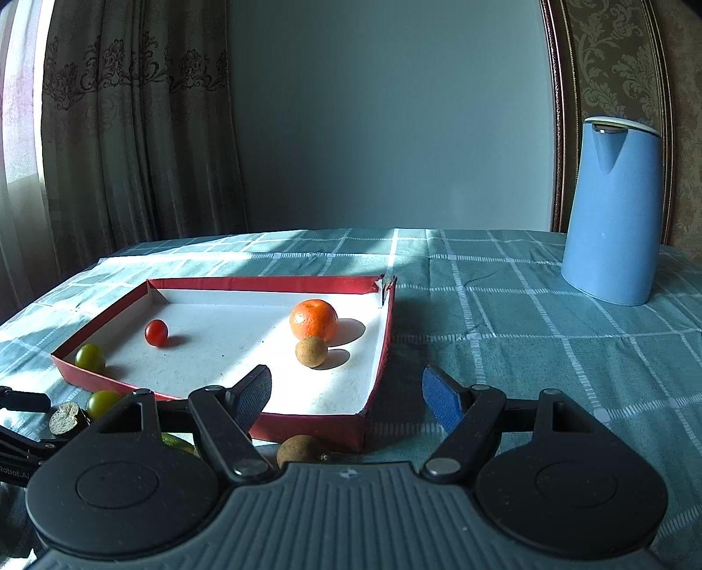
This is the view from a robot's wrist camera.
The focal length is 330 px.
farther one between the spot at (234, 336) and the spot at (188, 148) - the spot at (188, 148)
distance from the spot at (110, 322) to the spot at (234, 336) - 171 millimetres
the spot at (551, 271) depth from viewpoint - 412 millimetres
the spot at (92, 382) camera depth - 215 millimetres
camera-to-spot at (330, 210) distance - 1236 millimetres
